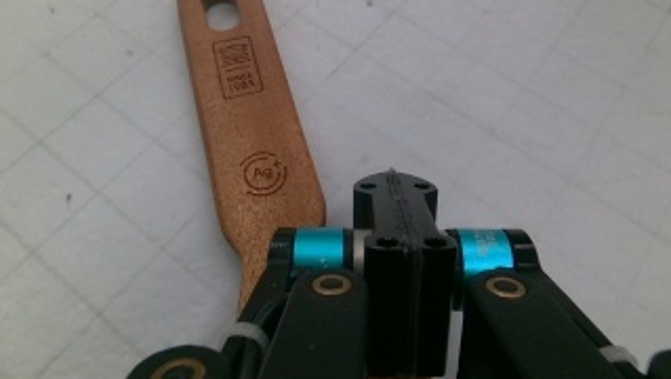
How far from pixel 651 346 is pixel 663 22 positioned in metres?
0.107

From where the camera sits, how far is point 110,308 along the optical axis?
10.5 cm

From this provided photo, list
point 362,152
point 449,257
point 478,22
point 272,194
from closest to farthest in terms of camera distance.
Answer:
point 449,257 < point 272,194 < point 362,152 < point 478,22

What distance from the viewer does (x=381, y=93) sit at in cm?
13.2

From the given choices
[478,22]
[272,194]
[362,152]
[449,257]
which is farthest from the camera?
[478,22]

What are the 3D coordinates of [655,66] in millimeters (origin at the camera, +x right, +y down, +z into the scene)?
(99, -38, 138)

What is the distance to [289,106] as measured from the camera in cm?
12.1

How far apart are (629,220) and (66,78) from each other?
160mm

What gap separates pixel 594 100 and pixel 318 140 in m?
0.082

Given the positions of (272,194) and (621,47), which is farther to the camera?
(621,47)

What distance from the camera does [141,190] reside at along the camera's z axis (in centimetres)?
11.8

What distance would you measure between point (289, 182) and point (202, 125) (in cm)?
3.2

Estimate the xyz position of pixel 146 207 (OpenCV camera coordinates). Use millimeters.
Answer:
(-48, 5, 116)

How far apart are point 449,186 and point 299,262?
0.060 meters

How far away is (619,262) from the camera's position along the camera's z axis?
0.111 m

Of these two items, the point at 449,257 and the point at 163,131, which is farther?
the point at 163,131

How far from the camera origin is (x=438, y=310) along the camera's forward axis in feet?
0.222

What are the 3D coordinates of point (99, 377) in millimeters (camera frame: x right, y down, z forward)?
(-51, 41, 99)

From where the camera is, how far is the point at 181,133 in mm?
126

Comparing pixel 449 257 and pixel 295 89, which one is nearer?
pixel 449 257

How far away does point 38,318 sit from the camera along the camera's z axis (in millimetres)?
104

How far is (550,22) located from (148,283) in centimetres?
14.2

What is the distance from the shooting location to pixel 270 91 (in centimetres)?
12.3
